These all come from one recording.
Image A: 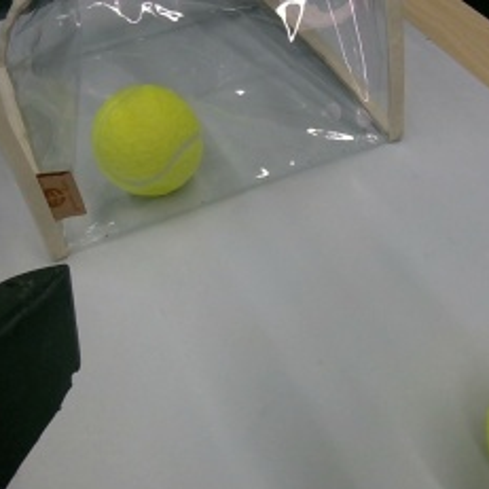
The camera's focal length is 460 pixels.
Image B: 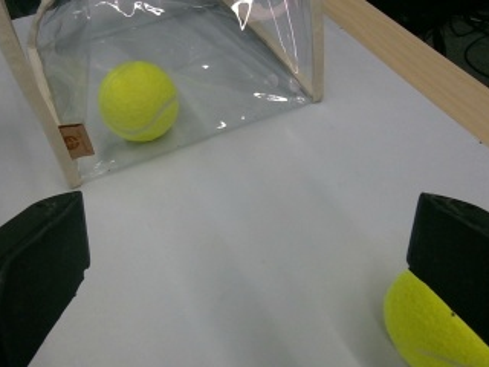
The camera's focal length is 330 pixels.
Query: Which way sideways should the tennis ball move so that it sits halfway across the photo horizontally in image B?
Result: right
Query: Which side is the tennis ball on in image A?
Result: left
